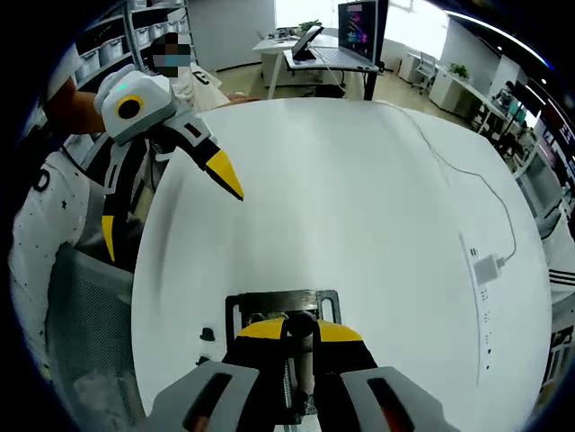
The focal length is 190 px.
### Distance of point column 434, row 186 from the lens (millimeters)?
299

### Farther one, point column 384, row 358 or point column 211, row 139?
point column 384, row 358

### Point column 449, row 198 closer than 210 mm to the lens?
nope

### What's the additional depth of point column 423, row 349 compared with point column 265, row 336 (millimeters)?
96

### Tell me the distance from the viewpoint to point column 147, row 206. I need it in millimeters.
1075

### Estimate how far point column 147, row 206 lies from point column 265, row 336 in the physical scene. I need it in millimeters.
1471

